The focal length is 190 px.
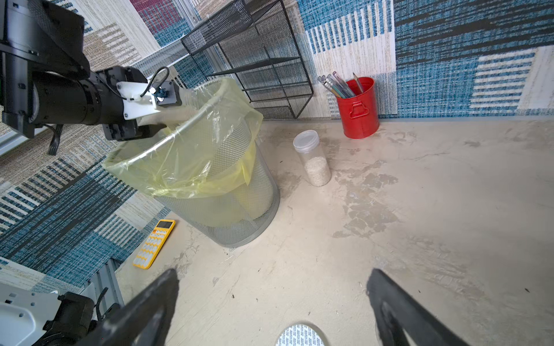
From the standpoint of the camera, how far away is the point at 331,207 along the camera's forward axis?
41.7 centimetres

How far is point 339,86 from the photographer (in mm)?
439

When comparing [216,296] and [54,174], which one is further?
[54,174]

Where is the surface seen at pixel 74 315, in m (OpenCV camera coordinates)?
(-0.363, 0.245, 0.353)

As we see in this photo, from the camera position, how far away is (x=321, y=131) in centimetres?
62.5

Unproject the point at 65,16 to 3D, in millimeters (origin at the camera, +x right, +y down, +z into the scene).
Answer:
(-223, -154, 207)

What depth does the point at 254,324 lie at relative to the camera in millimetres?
331

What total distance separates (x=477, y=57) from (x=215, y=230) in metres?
0.611

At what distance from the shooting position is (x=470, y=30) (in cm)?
36.2

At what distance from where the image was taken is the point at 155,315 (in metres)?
0.080

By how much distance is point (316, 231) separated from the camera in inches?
15.64

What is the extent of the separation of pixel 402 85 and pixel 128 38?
809 mm

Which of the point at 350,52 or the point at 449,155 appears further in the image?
the point at 350,52

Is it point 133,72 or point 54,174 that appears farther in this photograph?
point 54,174

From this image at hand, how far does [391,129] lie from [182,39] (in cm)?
69.0

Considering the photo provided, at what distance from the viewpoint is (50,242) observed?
0.559 meters

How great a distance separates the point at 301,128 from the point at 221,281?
1.645 ft

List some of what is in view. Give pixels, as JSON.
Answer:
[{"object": "grey mesh bin", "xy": [233, 215]}]
